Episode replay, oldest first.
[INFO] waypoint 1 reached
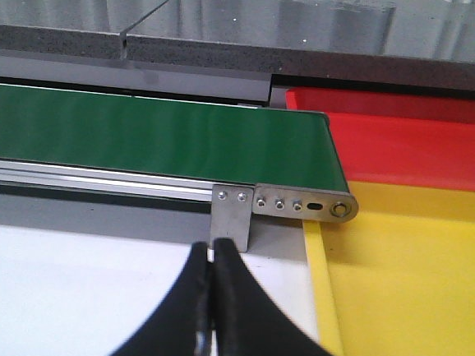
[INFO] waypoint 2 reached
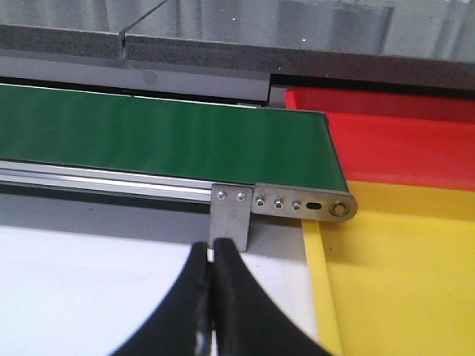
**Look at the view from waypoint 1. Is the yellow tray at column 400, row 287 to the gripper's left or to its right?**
right

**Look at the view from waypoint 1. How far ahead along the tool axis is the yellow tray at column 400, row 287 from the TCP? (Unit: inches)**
6.8 in

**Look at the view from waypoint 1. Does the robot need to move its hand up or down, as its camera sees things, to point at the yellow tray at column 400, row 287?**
down

